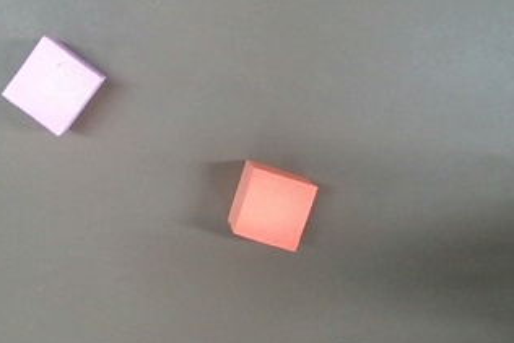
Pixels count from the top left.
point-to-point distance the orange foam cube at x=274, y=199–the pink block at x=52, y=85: 0.22 m
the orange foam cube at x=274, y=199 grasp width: 0.07 m
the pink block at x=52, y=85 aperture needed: 0.06 m
